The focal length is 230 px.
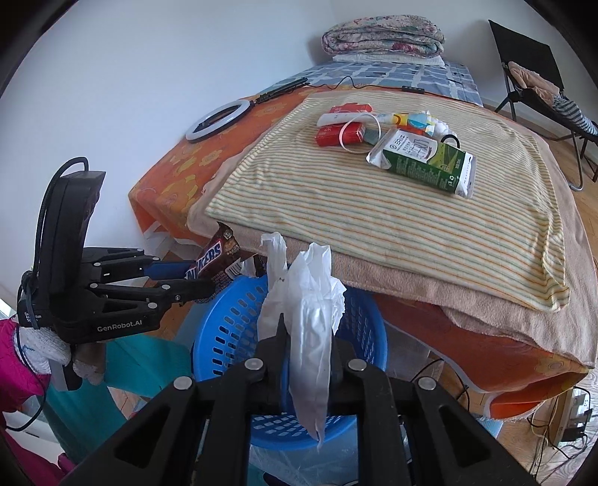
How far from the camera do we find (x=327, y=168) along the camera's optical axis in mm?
315

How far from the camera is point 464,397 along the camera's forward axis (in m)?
0.33

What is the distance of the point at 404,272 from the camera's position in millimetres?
208

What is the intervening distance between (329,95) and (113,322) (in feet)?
2.16

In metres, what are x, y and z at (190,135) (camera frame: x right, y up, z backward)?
(-0.370, 0.421, -0.629)

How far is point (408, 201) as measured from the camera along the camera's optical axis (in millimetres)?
249

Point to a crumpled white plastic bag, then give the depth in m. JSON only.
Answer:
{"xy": [310, 298], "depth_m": 0.101}

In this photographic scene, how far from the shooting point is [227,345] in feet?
1.12

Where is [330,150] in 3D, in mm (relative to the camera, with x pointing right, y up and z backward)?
(49, 178, -343)

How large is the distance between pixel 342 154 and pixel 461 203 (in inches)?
7.58

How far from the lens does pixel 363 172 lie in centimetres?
29.4

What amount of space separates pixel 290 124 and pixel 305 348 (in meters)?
0.49

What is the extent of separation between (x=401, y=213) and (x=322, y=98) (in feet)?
1.51

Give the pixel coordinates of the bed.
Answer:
[485,336]

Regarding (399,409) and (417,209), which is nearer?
(399,409)

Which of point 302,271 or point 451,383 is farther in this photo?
point 451,383

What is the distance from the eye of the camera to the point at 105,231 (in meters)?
0.61

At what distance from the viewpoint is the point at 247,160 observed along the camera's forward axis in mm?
385

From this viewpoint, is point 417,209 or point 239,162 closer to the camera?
point 417,209
